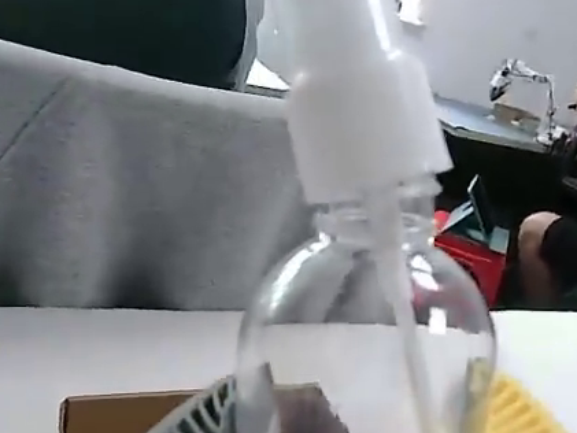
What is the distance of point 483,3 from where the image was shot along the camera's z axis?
2.438 m

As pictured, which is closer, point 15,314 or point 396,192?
point 396,192

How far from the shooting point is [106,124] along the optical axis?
48.3cm

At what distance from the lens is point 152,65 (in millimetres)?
702

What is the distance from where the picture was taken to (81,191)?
0.500 meters

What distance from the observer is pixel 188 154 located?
51.1cm

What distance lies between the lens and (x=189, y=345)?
495 mm

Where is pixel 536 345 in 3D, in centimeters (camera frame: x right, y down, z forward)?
(25.5, 13.3, 61.5)

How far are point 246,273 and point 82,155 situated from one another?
6.86 inches

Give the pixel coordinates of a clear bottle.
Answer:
[362, 370]

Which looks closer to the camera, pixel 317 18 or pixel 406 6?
pixel 317 18

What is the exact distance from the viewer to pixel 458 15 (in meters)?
2.439

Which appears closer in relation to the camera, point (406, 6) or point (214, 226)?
point (214, 226)

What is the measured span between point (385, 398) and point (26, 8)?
676mm

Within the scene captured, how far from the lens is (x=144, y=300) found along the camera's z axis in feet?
1.837

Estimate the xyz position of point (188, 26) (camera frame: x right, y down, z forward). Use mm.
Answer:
(-108, -207, 702)

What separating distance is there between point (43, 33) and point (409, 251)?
0.663 m

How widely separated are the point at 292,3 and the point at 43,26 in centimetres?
64.5
